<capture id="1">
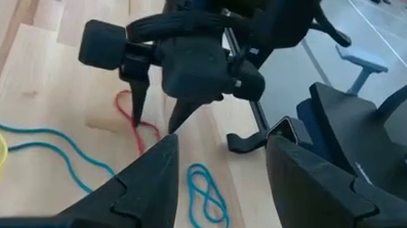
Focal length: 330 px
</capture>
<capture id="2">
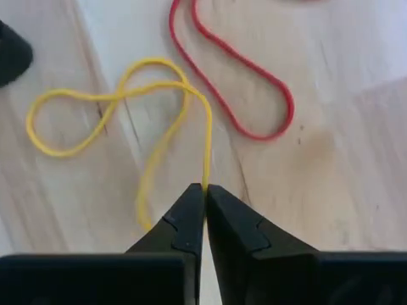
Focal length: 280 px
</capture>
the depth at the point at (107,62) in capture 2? 0.123 metres
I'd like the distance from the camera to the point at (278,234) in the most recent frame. 0.068 metres
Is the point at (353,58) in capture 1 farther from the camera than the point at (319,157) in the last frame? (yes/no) yes
